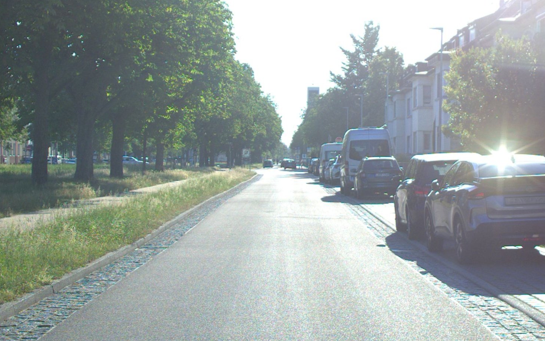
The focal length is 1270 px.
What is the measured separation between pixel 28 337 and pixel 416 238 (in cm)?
1431

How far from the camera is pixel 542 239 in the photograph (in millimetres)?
17464

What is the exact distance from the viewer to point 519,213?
17539mm

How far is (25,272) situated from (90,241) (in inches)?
276

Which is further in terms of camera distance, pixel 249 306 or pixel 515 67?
pixel 515 67

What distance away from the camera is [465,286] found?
1548cm

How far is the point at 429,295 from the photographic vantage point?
14.2 metres

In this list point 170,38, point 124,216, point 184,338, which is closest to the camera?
point 184,338

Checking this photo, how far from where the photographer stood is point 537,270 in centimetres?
1710

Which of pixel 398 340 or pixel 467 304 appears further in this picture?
pixel 467 304

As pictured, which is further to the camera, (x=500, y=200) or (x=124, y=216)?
(x=124, y=216)

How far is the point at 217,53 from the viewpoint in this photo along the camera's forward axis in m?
55.3

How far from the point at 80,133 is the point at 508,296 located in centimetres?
5468

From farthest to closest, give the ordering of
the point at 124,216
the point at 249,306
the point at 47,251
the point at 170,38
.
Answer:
the point at 170,38 > the point at 124,216 > the point at 47,251 > the point at 249,306

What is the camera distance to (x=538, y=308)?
1283 cm

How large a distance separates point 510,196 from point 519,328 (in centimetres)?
610

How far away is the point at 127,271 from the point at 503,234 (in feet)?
16.9

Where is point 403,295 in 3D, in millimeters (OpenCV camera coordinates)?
(1461, 1372, 14128)

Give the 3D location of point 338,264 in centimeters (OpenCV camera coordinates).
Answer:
(94, 133, 1812)

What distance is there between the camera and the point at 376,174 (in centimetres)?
4403

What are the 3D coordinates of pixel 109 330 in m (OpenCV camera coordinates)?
(-1.44, 1.40, 11.27)

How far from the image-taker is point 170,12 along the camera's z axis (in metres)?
41.6

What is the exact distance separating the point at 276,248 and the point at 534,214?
5.33 metres
